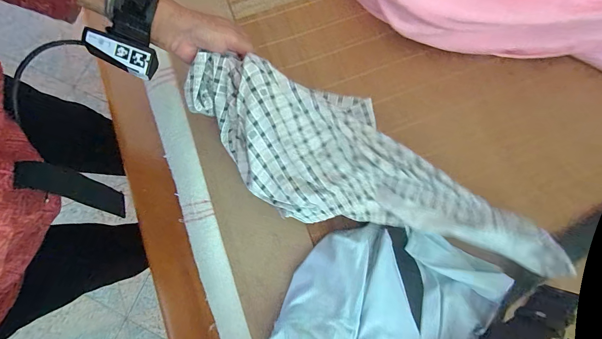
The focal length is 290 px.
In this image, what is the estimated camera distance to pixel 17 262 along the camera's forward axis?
0.321 meters

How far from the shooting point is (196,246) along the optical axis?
1.338 feet

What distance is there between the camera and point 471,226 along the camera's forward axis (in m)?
0.336

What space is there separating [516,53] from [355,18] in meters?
0.239

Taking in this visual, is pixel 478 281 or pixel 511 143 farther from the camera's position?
pixel 511 143

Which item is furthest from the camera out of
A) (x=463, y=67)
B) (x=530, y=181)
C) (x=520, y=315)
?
(x=463, y=67)

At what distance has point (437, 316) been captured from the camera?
0.339m

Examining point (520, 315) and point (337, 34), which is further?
point (337, 34)

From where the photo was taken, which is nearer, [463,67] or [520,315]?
[520,315]

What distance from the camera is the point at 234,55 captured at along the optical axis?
1.197 feet

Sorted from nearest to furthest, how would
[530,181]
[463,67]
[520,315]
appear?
1. [520,315]
2. [530,181]
3. [463,67]

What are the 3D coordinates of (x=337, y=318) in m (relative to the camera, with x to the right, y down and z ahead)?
(0.042, 0.170, 0.334)

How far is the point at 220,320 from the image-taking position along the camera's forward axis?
0.391m

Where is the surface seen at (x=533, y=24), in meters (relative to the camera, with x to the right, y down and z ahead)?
(0.282, -0.176, 0.355)

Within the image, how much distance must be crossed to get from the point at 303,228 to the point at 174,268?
0.194 m

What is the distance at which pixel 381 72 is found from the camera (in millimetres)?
442

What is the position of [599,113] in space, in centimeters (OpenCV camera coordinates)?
(43.4, -8.1, 42.5)

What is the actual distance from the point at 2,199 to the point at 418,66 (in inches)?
18.94

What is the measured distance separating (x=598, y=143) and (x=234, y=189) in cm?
52.3

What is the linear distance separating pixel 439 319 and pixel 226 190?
0.306 m

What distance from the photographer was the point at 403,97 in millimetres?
433

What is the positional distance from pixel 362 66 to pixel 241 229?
29.9 cm

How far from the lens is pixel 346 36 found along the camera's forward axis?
0.458m
